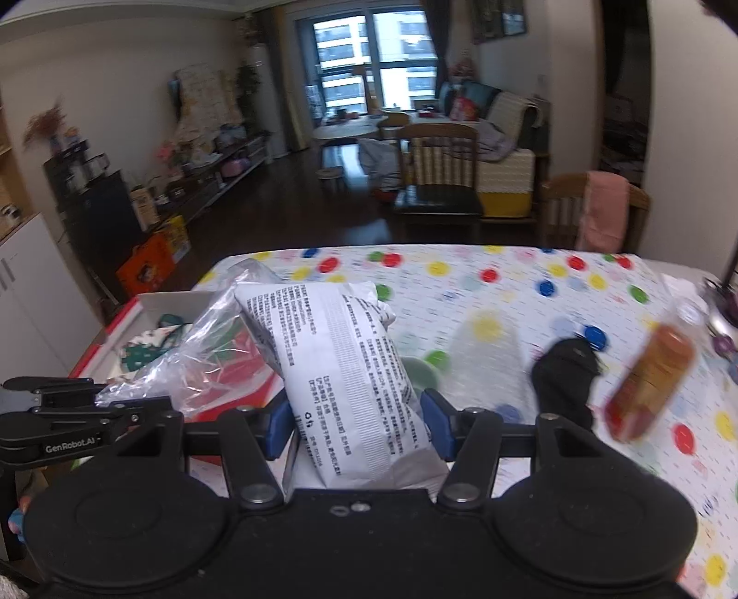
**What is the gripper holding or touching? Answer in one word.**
Packet

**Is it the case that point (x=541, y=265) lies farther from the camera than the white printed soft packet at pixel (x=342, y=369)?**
Yes.

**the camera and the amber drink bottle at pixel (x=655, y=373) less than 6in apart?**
No.

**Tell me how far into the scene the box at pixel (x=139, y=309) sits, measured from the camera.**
~19.7in.

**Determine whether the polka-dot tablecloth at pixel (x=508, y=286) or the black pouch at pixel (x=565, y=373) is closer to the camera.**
The black pouch.

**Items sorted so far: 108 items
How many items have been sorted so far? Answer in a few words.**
108 items

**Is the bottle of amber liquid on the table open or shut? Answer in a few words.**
It is shut

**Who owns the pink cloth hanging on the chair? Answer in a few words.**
Can't tell from the photo

